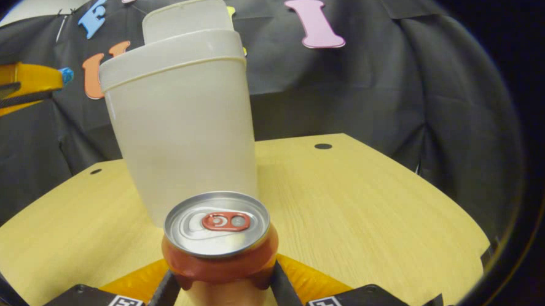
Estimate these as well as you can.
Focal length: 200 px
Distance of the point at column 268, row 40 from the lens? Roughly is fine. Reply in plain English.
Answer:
Estimated at 0.63m.
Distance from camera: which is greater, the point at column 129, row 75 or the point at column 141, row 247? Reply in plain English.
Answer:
The point at column 141, row 247 lies farther out.
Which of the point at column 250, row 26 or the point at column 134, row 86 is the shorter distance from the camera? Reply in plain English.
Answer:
The closer one is the point at column 134, row 86.
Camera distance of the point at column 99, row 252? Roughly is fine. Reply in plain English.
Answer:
It's 0.17m away.
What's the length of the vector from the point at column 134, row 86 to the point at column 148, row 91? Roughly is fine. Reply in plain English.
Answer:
It's about 0.02m.
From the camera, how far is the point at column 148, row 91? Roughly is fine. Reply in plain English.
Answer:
Maybe 0.19m.
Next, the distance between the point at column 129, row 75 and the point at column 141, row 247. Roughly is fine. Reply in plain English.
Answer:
approx 0.28m
